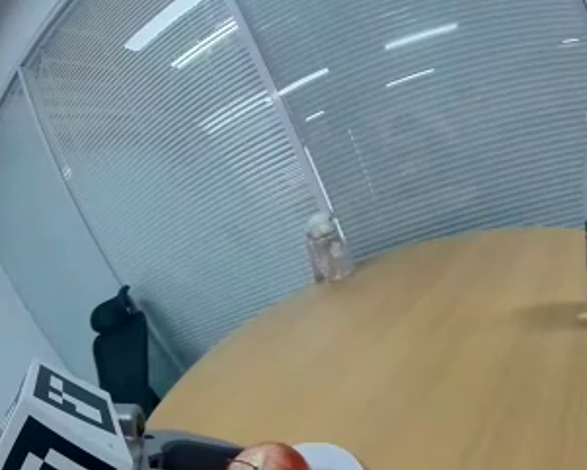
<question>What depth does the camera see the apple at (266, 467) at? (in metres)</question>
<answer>The depth is 0.170 metres.</answer>
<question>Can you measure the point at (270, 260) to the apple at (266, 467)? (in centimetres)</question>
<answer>About 94.1 centimetres.</answer>
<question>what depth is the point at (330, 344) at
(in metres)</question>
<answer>0.463 metres or so.</answer>
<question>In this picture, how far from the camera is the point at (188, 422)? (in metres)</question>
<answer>That's 0.415 metres.</answer>
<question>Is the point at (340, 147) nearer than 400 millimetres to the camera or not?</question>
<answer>No.</answer>
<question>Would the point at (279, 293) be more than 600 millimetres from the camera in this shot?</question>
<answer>Yes.</answer>
